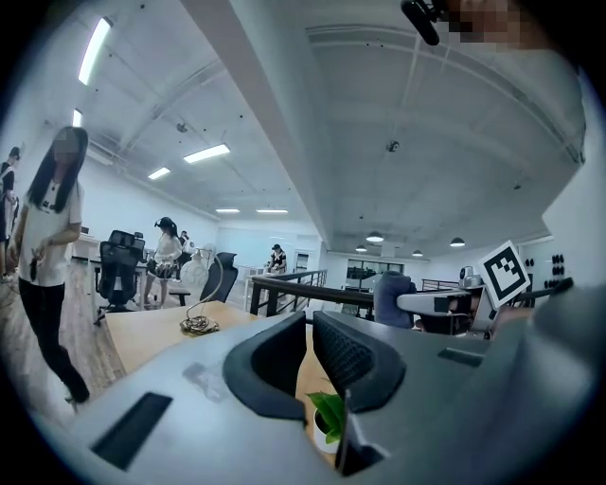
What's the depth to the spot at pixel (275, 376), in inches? 2.6 inches or so.
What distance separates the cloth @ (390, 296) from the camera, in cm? About 19.3 centimetres from the camera.
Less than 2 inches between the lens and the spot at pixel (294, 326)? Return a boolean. False
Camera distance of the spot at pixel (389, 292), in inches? It's about 7.7 inches away.
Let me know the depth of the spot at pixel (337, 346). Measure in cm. The camera is 7.7 centimetres from the spot at pixel (337, 346).
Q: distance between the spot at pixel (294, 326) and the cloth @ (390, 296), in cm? I'd say 17.5 centimetres.
